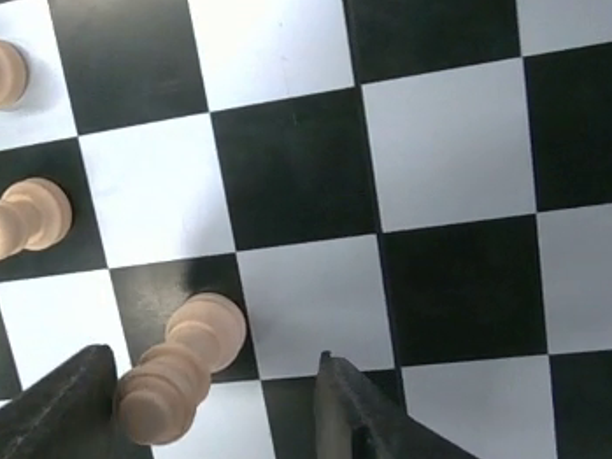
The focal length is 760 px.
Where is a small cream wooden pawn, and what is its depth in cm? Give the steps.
Position in the image: (165, 386)
Edges: (149, 349), (208, 387)
Size in the image = sqrt((208 - 149)^2 + (387 - 349)^2) = 70 px
Actual size ≈ 1.3 cm
Depth = focal length * actual size / size in the image = 760 * 1.3 / 70 = 14.1 cm
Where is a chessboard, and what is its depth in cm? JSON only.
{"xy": [388, 62], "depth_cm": 15.3}
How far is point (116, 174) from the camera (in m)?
0.172
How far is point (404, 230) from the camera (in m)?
0.162
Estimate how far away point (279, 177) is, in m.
0.164
